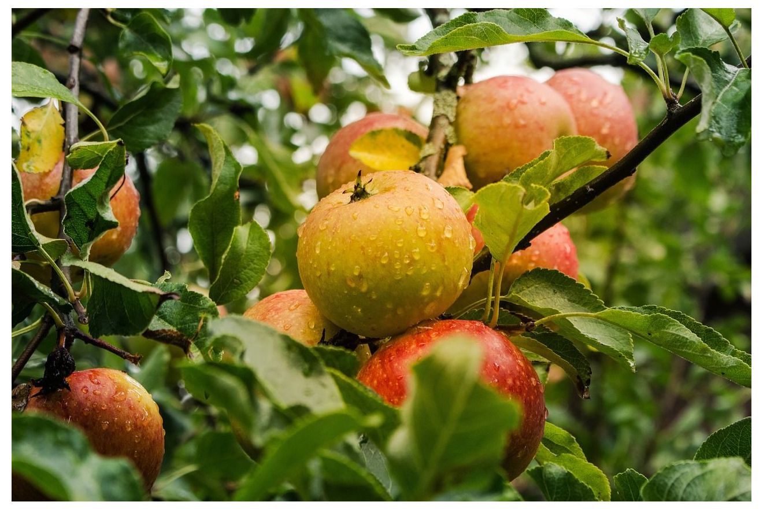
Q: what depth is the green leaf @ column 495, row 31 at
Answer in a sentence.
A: From the viewpoint of this photo, the green leaf @ column 495, row 31 is 0.440 meters away.
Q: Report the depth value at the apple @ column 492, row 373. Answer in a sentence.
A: The depth of the apple @ column 492, row 373 is 0.405 meters.
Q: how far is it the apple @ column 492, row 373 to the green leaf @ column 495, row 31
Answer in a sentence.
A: In the real scene, the apple @ column 492, row 373 and the green leaf @ column 495, row 31 are separated by 0.144 meters, point to point.
